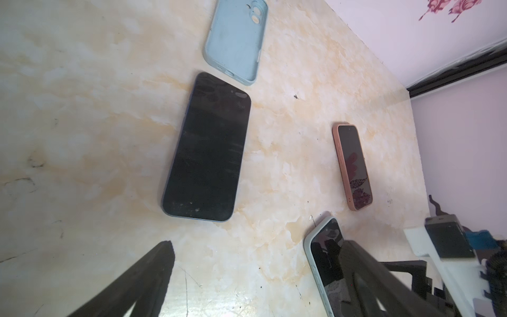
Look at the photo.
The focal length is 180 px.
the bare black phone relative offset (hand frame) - left: 50 millimeters; up: 6 millimeters; forward: 109 millimeters
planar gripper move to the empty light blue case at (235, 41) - left: 25 millimeters; up: 104 millimeters
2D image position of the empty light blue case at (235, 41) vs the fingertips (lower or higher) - higher
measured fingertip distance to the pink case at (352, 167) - 298 millimeters
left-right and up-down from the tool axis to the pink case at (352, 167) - right: 183 millimeters; down: 86 millimeters
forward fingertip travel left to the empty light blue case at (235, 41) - 223 millimeters
